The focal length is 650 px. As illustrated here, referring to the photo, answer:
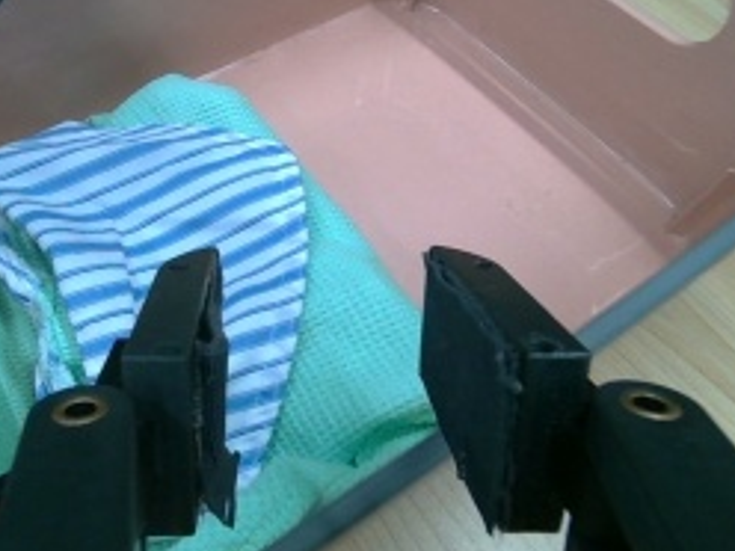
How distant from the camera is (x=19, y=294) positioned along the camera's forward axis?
17.9 cm

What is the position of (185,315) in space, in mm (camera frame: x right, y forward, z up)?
(-23, 77, -5)

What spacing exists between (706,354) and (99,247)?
20.0 centimetres

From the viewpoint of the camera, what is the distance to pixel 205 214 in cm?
19.5

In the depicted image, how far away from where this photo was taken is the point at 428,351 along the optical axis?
10.3 cm

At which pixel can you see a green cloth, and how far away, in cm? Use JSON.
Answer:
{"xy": [339, 356], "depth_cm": 18.4}

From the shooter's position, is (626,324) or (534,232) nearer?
(626,324)

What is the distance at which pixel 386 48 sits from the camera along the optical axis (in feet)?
0.94

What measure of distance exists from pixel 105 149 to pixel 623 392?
0.17 metres

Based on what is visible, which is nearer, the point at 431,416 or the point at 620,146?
the point at 431,416

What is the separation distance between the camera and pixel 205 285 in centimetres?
8.6

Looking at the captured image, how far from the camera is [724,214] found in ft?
0.76

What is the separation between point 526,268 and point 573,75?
85 mm

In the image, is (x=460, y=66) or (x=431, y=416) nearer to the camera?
(x=431, y=416)

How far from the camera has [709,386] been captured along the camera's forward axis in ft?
0.74

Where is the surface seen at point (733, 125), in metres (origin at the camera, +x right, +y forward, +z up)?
(0.117, 0.227, 0.049)

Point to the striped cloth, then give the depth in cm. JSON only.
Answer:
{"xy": [146, 202], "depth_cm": 19.4}

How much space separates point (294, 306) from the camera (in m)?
0.18

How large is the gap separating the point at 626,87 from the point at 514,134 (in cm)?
4.2
